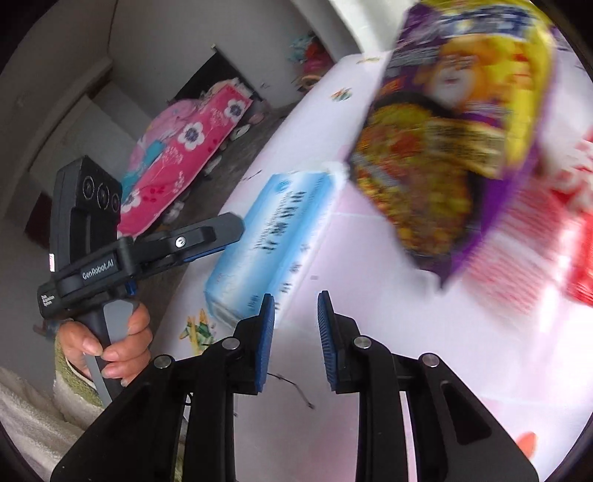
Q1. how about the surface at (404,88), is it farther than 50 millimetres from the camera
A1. Yes

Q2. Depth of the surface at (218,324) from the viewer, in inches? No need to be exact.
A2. Roughly 8 inches

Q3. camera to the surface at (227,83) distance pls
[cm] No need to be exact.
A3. Roughly 168 centimetres

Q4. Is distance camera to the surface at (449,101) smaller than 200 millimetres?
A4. Yes

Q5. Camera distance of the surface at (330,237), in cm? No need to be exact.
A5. Roughly 18 centimetres

